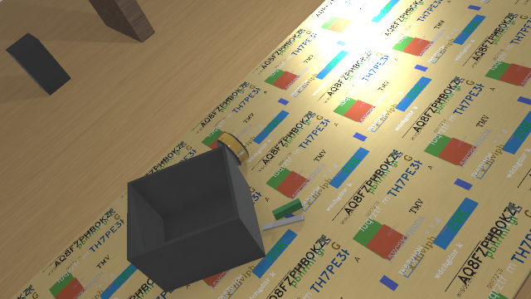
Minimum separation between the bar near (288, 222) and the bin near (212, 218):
0.7 centimetres
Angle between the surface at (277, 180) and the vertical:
90 deg
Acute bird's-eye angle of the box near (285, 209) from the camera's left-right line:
19 deg
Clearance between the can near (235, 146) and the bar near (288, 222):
17.3 centimetres
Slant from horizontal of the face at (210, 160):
90 deg
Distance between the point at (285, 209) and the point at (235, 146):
20.1 centimetres
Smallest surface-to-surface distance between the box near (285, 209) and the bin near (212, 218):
4.0 centimetres
